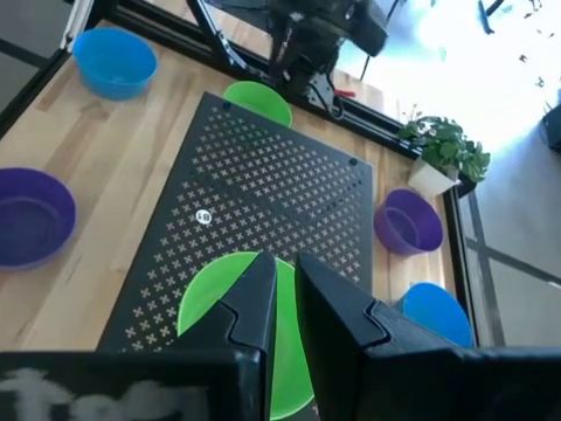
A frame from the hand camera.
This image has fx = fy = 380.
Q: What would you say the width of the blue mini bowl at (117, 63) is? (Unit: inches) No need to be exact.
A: 5 inches
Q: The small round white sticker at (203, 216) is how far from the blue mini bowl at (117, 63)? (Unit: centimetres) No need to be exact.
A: 39 centimetres
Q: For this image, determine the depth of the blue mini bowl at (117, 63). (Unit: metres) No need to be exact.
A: 0.61 metres
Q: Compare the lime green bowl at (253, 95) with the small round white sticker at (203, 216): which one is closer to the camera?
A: The small round white sticker
